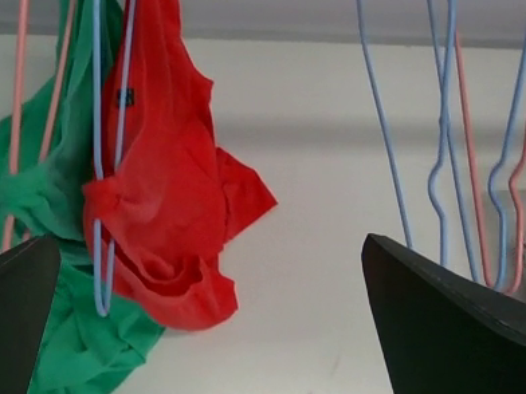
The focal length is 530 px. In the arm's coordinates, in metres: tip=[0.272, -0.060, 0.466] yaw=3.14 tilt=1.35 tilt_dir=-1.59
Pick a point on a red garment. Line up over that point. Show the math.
Red garment: pixel (180, 197)
Spot straight below the gripper: (178, 391)
Offset right in the image ≈ -0.005 m
Offset up in the image ≈ 0.195 m
Image right, in the arm's axes = (cos(yaw), sin(yaw)) = (cos(3.14), sin(3.14)) = (-1.000, 0.002)
Image up, in the arm's axes = (-sin(yaw), cos(yaw)) = (-0.002, -1.000)
Move = offset right * image right + offset up * image up = -0.005 * (-1.000, 0.002) + 0.195 * (-0.002, -1.000) = (0.005, -0.195) m
Goal = tip + move = (0.272, -0.060) + (0.005, -0.195) = (0.277, -0.255) m
Distance to move = sqrt(0.005^2 + (-0.195)^2) = 0.195 m
Lined up before the move (within 0.02 m)? 0.195 >= 0.02, so no
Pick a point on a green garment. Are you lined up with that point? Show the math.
Green garment: pixel (91, 351)
Spot straight below the gripper: (178, 391)
Offset right in the image ≈ -0.087 m
Offset up in the image ≈ 0.031 m
Image right, in the arm's axes = (cos(yaw), sin(yaw)) = (cos(3.14), sin(3.14)) = (-1.000, 0.002)
Image up, in the arm's axes = (-sin(yaw), cos(yaw)) = (-0.002, -1.000)
Move = offset right * image right + offset up * image up = -0.087 * (-1.000, 0.002) + 0.031 * (-0.002, -1.000) = (0.087, -0.031) m
Goal = tip + move = (0.272, -0.060) + (0.087, -0.031) = (0.359, -0.091) m
Distance to move = sqrt(0.087^2 + (-0.031)^2) = 0.092 m
Lined up (within 0.02 m)? 0.092 >= 0.02, so no
